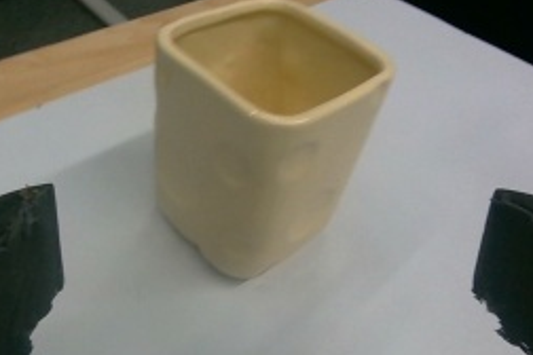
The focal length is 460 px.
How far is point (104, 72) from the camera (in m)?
0.38
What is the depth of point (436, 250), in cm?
27.0
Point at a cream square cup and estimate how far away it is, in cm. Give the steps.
Pixel: (271, 81)
Edges: (195, 242), (297, 5)
Apparent size = sqrt((297 - 195)**2 + (242 - 5)**2) = 258 px
True size ~ 12.6 cm
Distance from the camera = focal length * true size / apparent size = 460 * 12.6 / 258 = 22.5 cm
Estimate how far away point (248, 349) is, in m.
0.22
